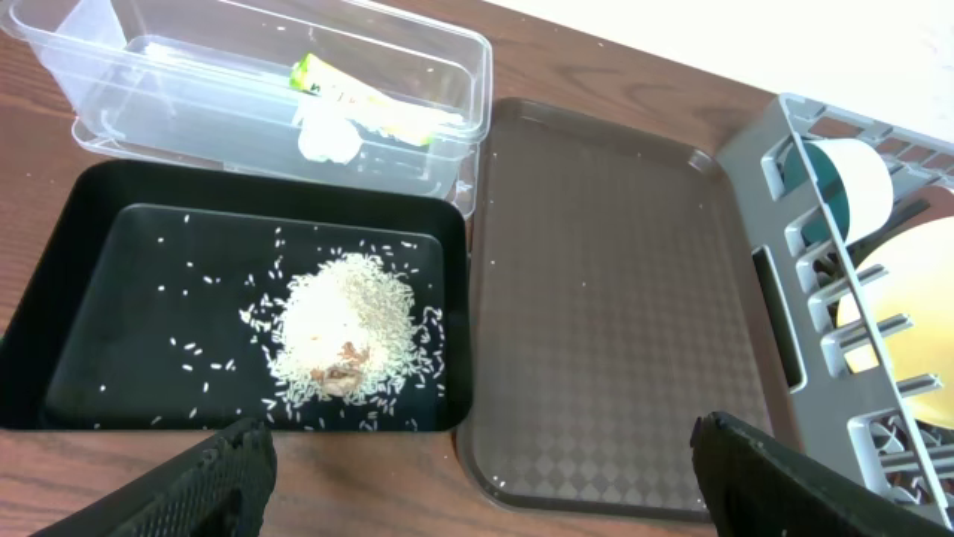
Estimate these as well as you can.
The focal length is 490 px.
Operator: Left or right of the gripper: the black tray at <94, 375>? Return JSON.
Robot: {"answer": "left"}
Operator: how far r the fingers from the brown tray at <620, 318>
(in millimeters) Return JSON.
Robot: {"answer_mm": 360}
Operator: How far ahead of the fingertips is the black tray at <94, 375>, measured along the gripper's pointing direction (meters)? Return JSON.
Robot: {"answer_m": 0.169}
